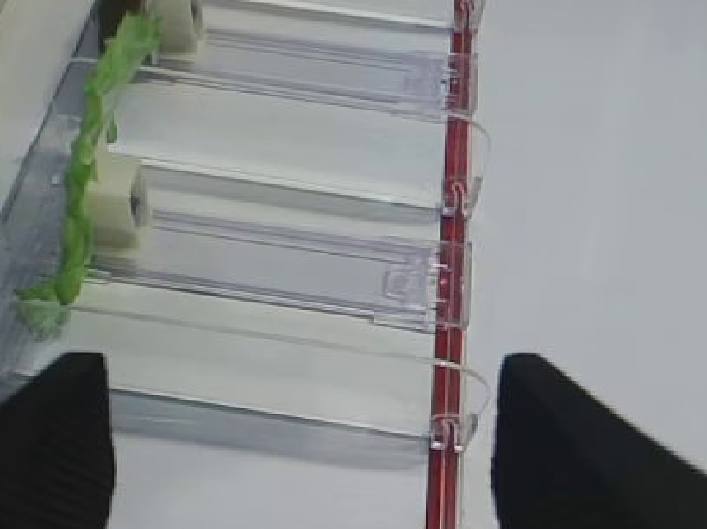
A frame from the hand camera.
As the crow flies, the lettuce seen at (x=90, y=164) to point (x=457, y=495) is 0.164 m.
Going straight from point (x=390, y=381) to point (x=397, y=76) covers 0.163 m.
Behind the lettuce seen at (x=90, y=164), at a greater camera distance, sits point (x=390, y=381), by 0.080 m.
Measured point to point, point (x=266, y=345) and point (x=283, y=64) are 0.153 m apart.
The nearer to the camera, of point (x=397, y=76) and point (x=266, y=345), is point (x=266, y=345).
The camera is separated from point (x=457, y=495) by 0.294 m.
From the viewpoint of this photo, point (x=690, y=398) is 0.324 m away.
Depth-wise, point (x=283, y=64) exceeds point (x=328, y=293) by 0.070 m.
